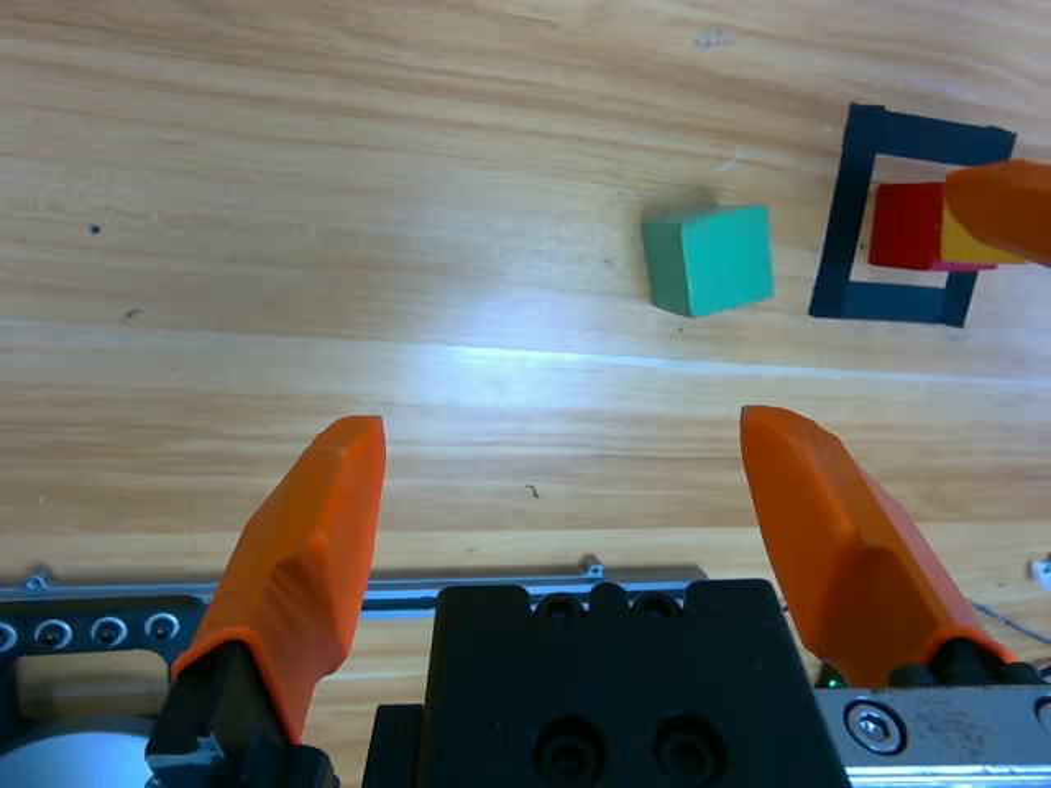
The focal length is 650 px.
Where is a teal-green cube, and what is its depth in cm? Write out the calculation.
Position in the image: (710, 263)
Edges: (649, 271), (769, 252)
Span in the image = √((769 - 649)² + (271 - 252)²) = 121 px
Physical span ≈ 5.2 cm
Depth = focal length × physical span / span in the image = 650 × 5.2 / 121 = 27.9 cm
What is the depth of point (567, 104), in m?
0.277
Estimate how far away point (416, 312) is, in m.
0.285
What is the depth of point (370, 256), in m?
0.275
